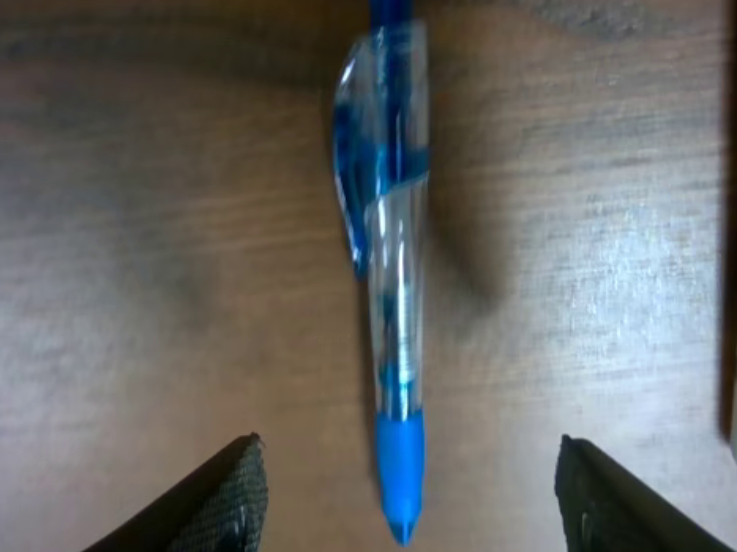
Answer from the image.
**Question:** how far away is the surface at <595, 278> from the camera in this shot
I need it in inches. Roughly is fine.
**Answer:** 4in.

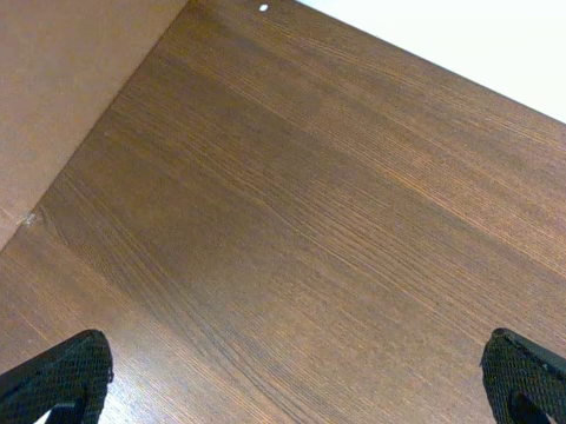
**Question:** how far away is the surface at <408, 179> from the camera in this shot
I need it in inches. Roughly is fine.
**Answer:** 16in.

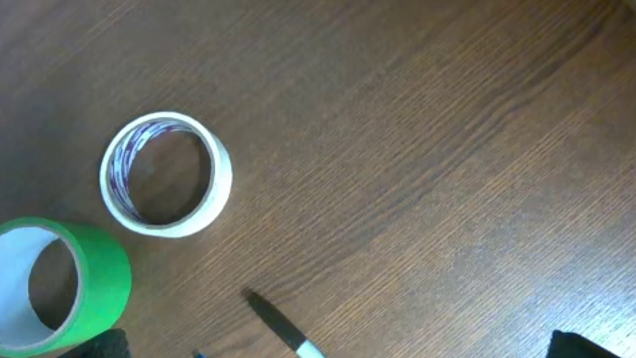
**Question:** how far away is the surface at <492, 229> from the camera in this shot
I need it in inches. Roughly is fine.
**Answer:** 12in.

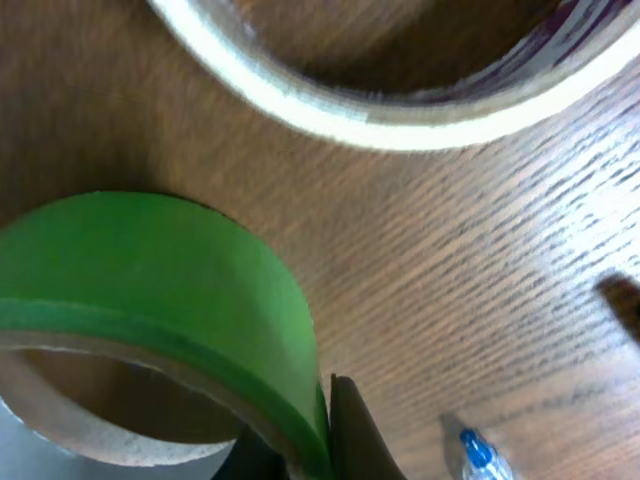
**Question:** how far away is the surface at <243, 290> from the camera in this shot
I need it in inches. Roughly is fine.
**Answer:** 3in.

